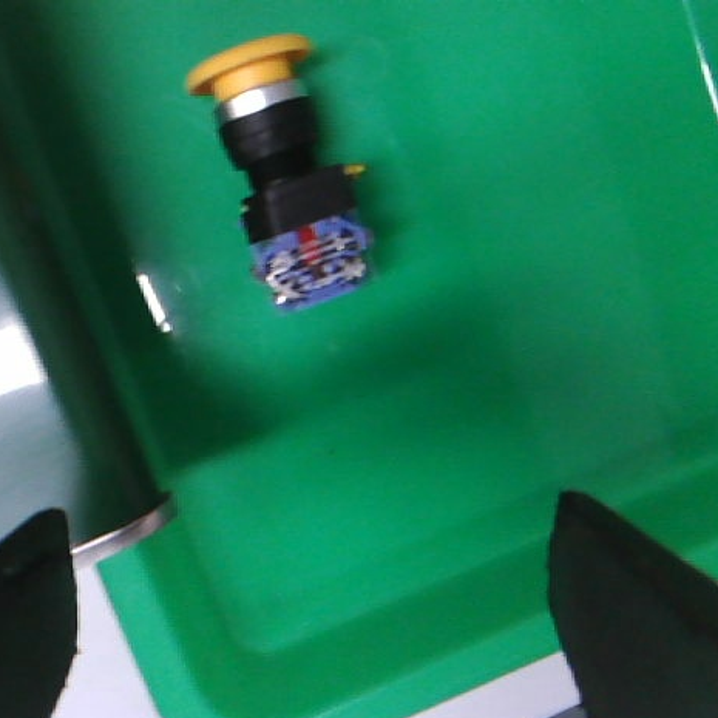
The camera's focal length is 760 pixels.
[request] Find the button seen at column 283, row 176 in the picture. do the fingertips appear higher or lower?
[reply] The fingertips are lower in the picture.
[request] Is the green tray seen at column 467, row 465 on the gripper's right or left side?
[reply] Pretty sure it's right.
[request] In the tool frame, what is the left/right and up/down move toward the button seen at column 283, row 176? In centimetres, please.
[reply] To center the button seen at column 283, row 176 on the tool axis, the gripper moves 1.1 cm to the left and 4.1 cm up.
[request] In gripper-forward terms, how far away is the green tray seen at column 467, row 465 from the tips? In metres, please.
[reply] 0.136 m more.
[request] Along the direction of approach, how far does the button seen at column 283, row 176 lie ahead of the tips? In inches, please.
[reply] It's 5.1 in.
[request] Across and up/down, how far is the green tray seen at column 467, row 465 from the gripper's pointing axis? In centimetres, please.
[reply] Go 5.1 cm to the right and 5.8 cm down.
